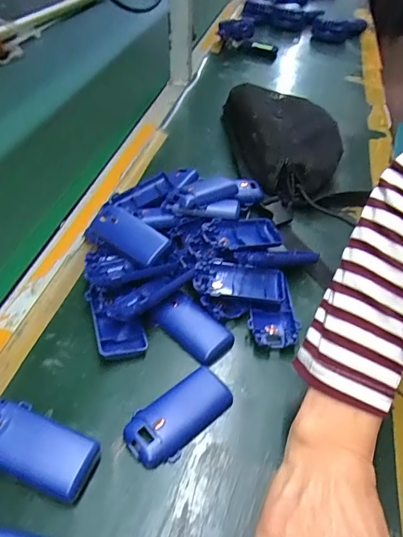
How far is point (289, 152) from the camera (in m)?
0.595
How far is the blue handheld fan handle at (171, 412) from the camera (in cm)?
34.5
